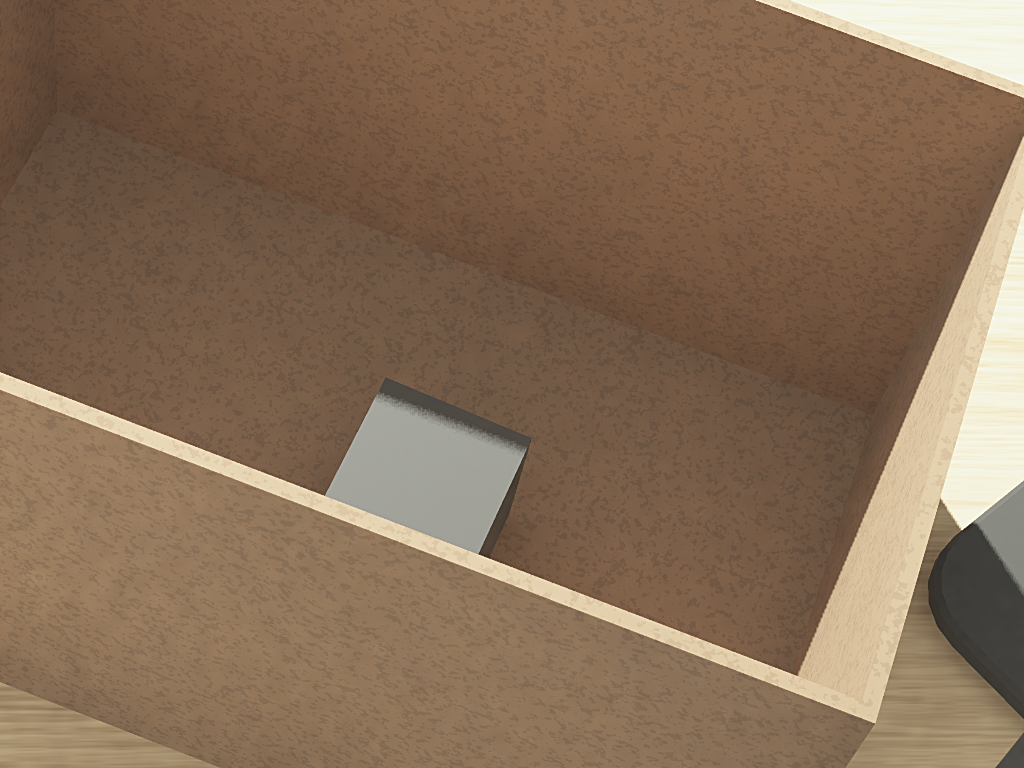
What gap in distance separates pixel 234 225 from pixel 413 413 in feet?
0.397

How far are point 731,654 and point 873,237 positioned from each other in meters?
0.208

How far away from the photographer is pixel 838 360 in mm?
780

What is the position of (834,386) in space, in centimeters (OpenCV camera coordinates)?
(10.6, 0.1, 79.2)

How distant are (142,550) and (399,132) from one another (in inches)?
8.05

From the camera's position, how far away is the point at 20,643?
68.0 cm

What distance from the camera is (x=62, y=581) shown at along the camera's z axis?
0.638 metres

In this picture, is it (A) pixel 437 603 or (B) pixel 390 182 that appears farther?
(B) pixel 390 182

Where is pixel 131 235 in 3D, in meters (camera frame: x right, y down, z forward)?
(-0.125, -0.049, 0.793)

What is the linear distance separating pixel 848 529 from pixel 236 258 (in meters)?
0.219

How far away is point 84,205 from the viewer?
0.796 meters

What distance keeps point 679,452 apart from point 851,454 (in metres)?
0.057

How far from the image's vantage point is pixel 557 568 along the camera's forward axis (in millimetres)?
751

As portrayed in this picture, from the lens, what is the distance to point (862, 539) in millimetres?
685

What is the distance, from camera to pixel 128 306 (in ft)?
2.553

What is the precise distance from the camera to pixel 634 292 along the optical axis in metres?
0.787

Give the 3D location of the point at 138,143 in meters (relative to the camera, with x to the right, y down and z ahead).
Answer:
(-0.126, -0.081, 0.812)

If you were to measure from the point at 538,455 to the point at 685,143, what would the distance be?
116mm

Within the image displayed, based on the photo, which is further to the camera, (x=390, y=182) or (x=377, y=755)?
(x=390, y=182)

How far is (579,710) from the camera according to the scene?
1.957 ft

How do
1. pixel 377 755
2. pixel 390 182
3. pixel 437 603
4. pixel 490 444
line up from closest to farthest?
pixel 437 603, pixel 377 755, pixel 490 444, pixel 390 182

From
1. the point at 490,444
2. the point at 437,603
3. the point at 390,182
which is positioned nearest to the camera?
the point at 437,603
